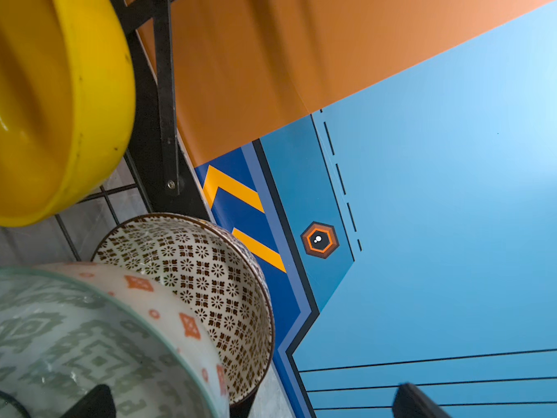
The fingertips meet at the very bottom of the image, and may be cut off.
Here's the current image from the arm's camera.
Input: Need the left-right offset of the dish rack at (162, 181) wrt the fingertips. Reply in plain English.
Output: Close to 6.7cm to the left.
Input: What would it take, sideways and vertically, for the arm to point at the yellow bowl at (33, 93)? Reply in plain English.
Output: 10.6cm to the left and 8.6cm up, then it's aligned.
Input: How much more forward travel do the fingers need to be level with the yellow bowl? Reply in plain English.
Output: Looks like 8.8cm.
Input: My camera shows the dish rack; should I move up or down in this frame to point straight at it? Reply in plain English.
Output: Up, in the camera frame.
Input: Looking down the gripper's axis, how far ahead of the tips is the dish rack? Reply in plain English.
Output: 13.8cm forward.
